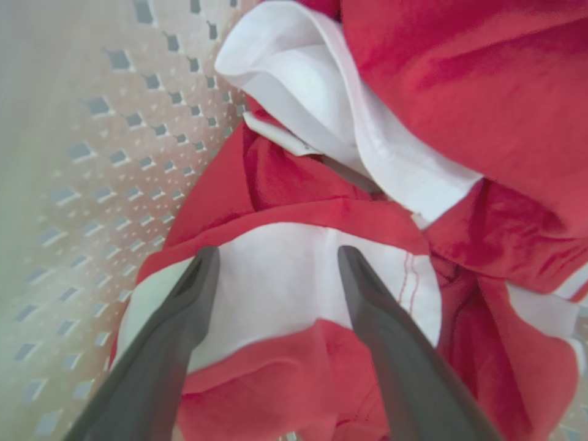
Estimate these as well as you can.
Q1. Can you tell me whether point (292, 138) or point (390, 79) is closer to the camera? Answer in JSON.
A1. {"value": "point (390, 79)"}

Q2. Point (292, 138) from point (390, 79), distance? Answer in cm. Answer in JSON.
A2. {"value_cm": 4.5}

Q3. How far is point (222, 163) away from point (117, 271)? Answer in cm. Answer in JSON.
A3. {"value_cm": 5.8}

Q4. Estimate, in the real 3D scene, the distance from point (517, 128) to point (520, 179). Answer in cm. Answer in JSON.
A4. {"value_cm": 1.4}

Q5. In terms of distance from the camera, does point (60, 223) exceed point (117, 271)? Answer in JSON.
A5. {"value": false}

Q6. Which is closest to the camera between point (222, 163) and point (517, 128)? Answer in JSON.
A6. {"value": "point (517, 128)"}

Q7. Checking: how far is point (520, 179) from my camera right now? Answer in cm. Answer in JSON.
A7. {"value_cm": 8.5}

